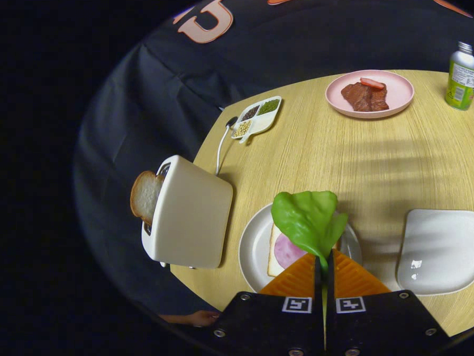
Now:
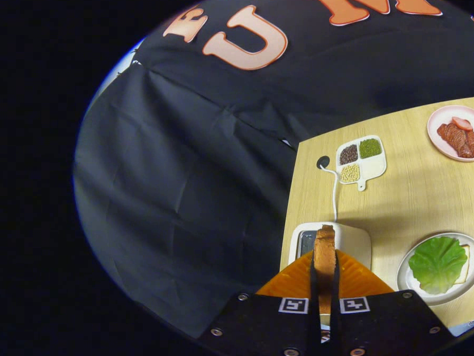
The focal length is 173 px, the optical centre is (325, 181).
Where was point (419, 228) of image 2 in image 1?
[283, 185]
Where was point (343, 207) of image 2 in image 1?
[226, 162]
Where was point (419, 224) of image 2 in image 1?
[284, 182]
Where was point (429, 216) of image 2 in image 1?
[298, 174]
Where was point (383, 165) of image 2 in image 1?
[271, 121]
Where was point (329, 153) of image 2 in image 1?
[239, 113]
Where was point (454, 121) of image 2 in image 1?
[362, 80]
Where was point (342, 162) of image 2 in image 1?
[242, 120]
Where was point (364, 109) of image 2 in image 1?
[290, 78]
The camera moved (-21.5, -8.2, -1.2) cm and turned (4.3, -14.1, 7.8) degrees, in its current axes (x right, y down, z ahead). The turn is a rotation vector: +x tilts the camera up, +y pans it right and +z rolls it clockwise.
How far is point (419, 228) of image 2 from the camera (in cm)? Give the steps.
Match in image 1: (283, 185)
Lens distortion: too large to triangulate
Depth ≈ 34.7 cm
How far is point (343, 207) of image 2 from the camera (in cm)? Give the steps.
Match in image 1: (226, 162)
Lens distortion: too large to triangulate
Depth ≈ 49.0 cm
